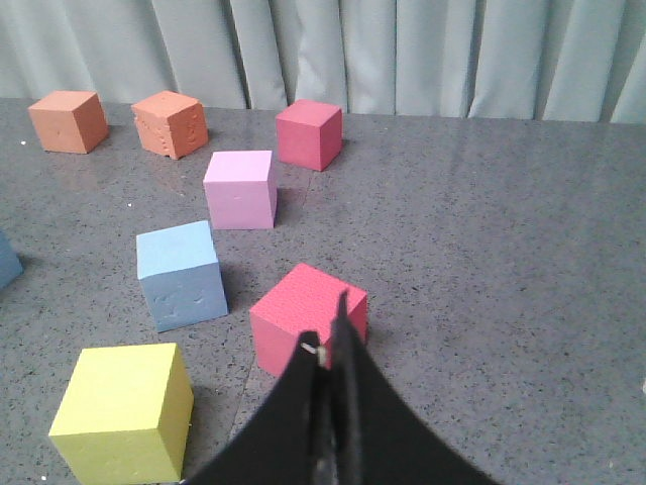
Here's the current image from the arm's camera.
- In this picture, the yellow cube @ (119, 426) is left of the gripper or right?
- Left, judging by the image.
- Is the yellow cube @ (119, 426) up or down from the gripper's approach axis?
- Move down.
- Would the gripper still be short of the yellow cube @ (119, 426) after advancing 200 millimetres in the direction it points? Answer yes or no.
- No.
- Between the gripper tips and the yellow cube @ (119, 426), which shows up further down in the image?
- The yellow cube @ (119, 426) is further down in the image.
